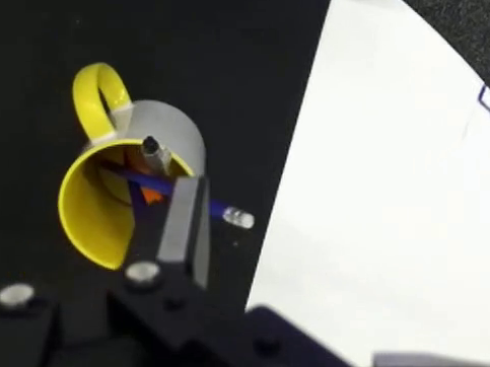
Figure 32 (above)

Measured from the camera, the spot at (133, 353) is 0.111 meters away.
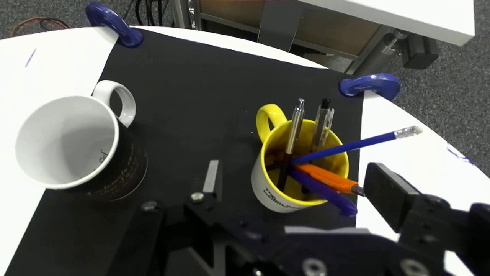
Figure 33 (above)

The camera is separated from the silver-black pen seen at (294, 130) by 0.252 meters.
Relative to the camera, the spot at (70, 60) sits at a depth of 0.373 meters.
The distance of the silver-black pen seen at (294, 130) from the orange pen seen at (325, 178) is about 0.053 meters.
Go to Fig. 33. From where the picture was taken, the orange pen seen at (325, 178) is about 0.234 meters away.
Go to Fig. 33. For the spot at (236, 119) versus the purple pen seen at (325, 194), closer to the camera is the purple pen seen at (325, 194).
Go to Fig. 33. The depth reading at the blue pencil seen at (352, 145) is 0.231 meters.
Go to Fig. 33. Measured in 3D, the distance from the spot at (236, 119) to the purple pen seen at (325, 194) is 0.174 meters.
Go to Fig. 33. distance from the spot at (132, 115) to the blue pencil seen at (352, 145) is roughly 0.256 meters
